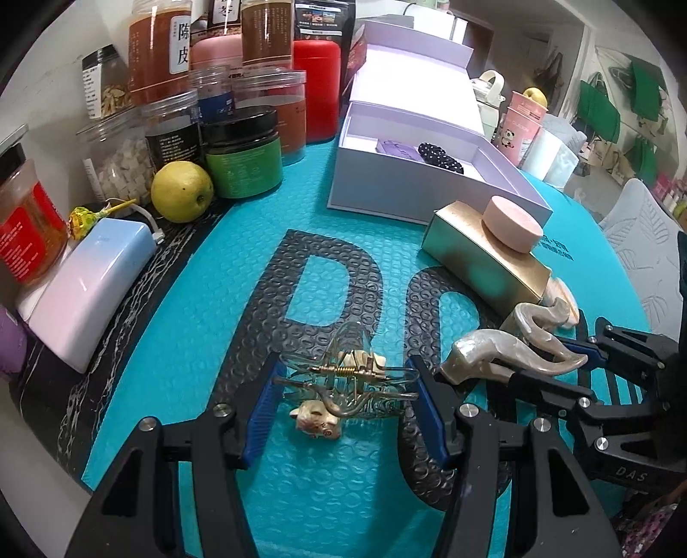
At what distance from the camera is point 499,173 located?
29.5 cm

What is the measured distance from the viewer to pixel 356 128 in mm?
351

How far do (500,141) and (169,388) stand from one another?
26.57 inches

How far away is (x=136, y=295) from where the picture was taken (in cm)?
14.9

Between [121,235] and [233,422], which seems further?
[121,235]

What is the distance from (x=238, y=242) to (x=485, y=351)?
0.182 metres

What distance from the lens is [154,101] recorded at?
0.454ft

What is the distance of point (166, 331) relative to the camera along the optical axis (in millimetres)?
136

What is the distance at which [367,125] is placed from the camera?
34.7cm

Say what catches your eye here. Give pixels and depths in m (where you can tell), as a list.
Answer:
- teal mat (172,301): 0.149 m
- clear hair clip (348,382)
- pearly wavy clip (507,344): 0.121 m

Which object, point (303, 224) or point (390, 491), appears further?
point (303, 224)

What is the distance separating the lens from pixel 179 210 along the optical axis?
178 millimetres

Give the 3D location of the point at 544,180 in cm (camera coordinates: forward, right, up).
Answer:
(42.8, 45.9, 24.9)

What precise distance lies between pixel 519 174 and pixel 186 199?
36.1 centimetres

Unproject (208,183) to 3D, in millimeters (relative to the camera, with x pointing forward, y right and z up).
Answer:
(189, -112, 91)

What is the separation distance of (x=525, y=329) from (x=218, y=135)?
0.263 m

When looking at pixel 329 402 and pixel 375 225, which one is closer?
pixel 329 402

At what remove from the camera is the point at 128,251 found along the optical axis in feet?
0.458
